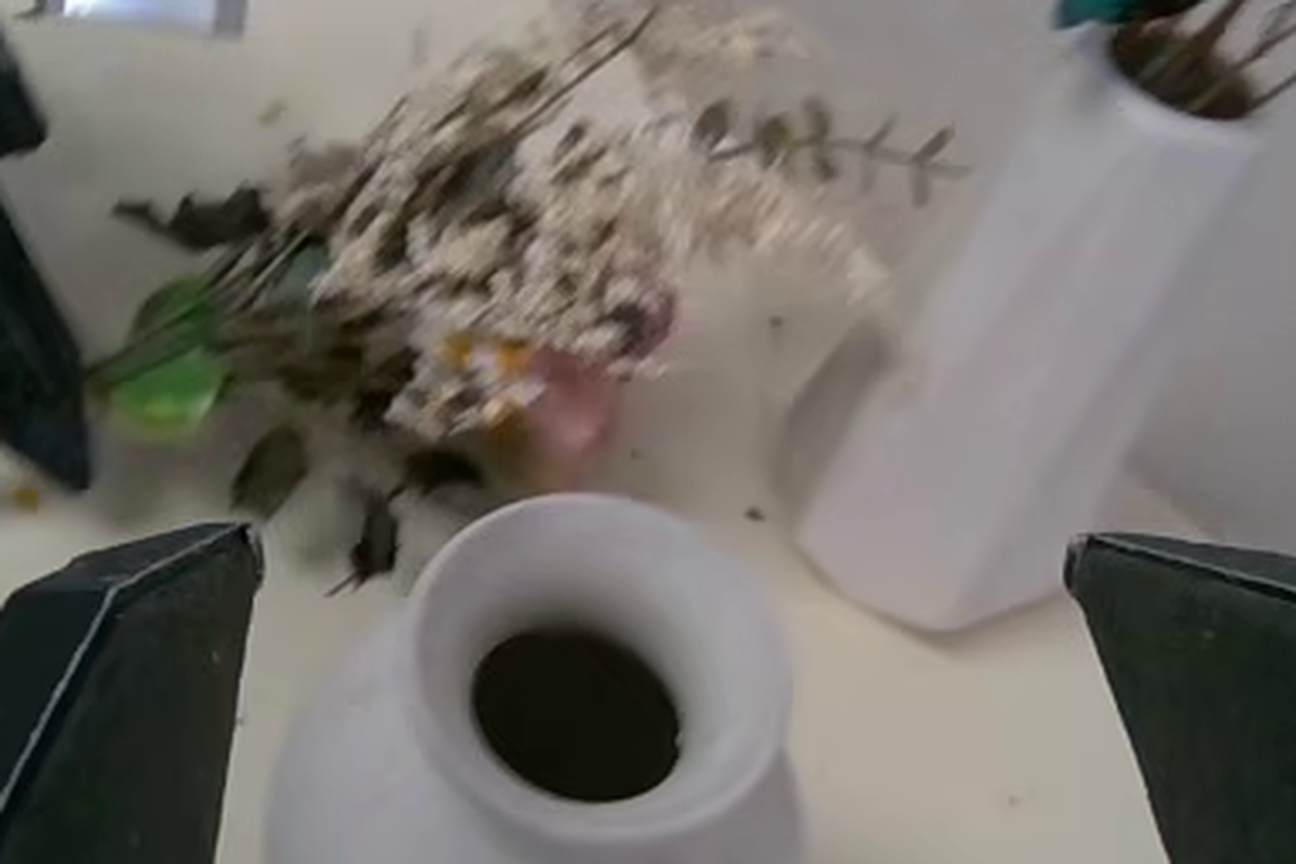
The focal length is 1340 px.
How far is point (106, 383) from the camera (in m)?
0.307
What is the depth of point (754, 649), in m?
0.175
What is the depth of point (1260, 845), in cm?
8.0
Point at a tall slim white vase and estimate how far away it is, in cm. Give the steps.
Location: (950, 450)
Endpoints: (862, 603), (1157, 103)
Apparent span = √((1157 − 862)² + (603 − 103)²) = 581 px
Physical span ≈ 14.2 cm
Depth = focal length × physical span ÷ apparent span = 1340 × 14.2 ÷ 581 = 32.8 cm
